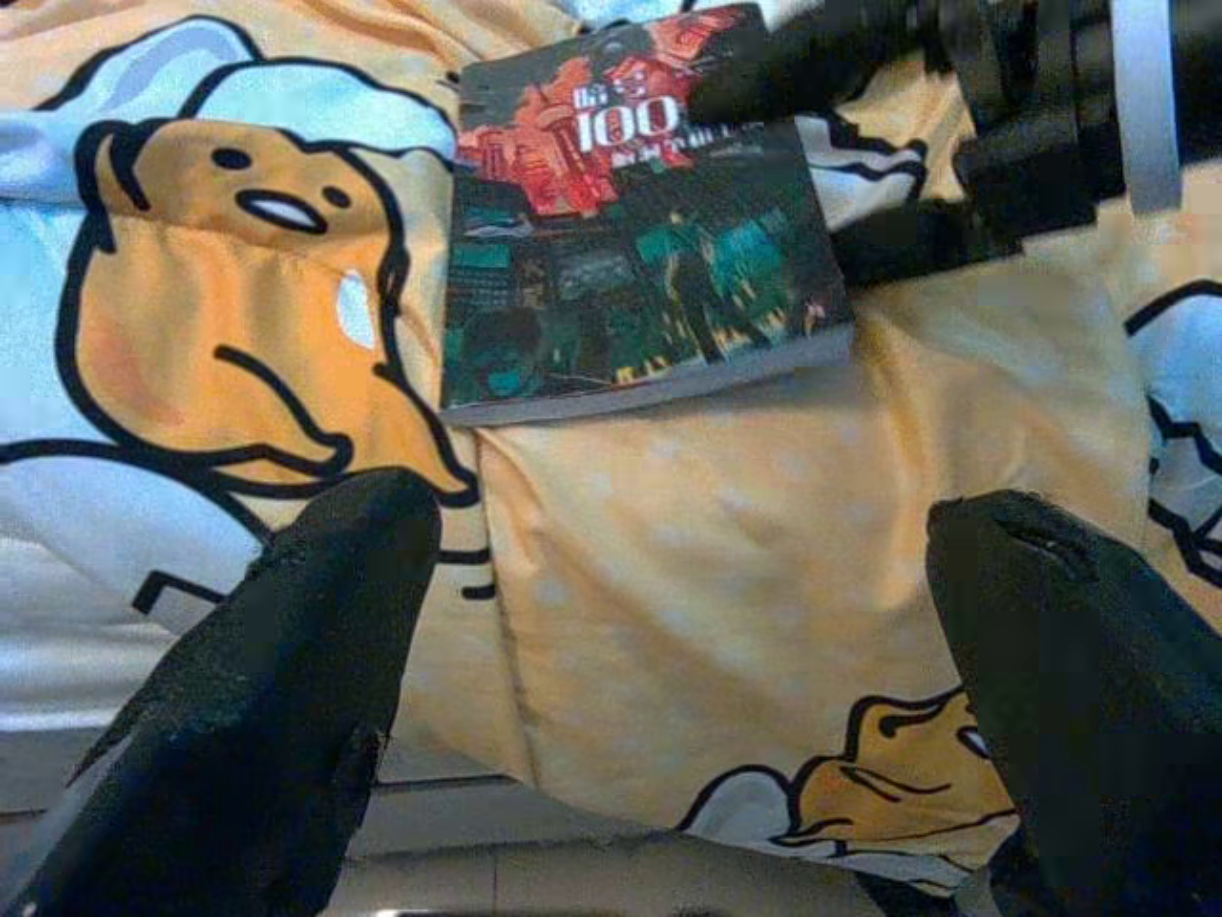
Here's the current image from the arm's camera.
Question: How wide must the gripper open to fit around the book at (642, 258) in cm? Number only.
Answer: 13.5

Question: Could you tell me how far apart the book at (642, 258) and the fabric at (680, 631) really are in cm? Number only.
Answer: 13.5

